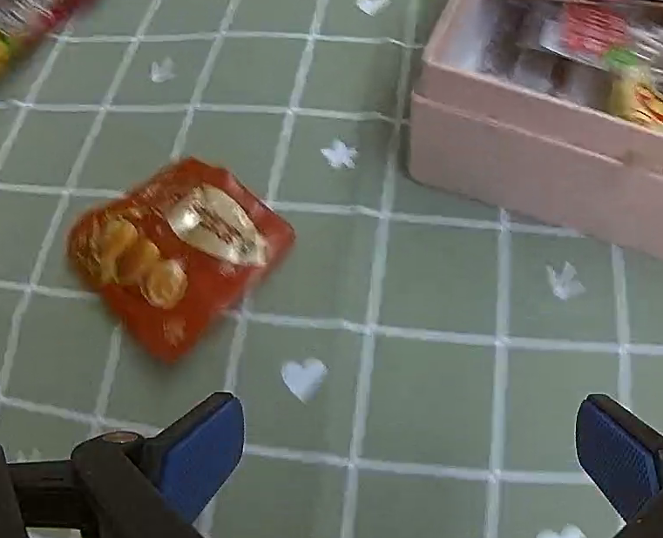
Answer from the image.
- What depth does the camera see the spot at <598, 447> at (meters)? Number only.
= 0.112
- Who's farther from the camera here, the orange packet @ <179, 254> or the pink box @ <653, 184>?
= orange packet
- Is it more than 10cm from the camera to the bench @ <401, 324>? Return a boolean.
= True
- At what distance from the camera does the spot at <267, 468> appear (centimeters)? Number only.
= 21.6
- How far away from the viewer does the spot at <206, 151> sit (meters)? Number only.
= 0.281
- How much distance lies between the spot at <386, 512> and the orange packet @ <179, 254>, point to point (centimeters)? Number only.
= 11.7
